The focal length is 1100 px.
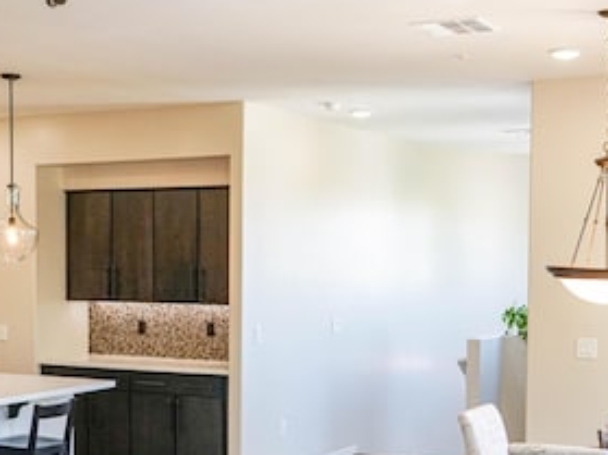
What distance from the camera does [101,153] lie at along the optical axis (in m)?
8.49

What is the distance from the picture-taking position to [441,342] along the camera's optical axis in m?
10.4

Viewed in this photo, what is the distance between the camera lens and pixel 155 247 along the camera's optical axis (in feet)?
28.1

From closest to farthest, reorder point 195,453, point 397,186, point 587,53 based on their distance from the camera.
1. point 587,53
2. point 195,453
3. point 397,186

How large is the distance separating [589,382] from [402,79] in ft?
7.12

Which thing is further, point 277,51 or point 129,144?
point 129,144

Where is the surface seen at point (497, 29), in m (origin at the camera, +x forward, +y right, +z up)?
(5.37, 0.94, 0.95)

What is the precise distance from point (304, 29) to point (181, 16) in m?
0.61

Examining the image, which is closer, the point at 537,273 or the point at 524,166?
the point at 537,273

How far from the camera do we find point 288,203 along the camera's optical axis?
8.32 metres

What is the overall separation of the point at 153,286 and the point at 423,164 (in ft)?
10.2

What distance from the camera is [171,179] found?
853 centimetres

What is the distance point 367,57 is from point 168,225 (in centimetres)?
292

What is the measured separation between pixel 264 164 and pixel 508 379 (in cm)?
273

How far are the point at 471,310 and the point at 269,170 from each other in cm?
344

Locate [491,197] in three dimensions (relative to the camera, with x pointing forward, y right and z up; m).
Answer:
(10.95, 1.87, 0.30)

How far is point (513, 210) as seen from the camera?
36.5 feet

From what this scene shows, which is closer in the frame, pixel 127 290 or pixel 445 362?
pixel 127 290

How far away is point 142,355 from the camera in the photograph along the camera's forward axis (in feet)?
29.4

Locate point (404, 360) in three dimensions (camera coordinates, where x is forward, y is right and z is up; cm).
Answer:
(1001, 92, -122)

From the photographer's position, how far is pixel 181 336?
8.79m

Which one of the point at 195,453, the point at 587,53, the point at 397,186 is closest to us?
the point at 587,53

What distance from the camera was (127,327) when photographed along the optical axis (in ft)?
29.6
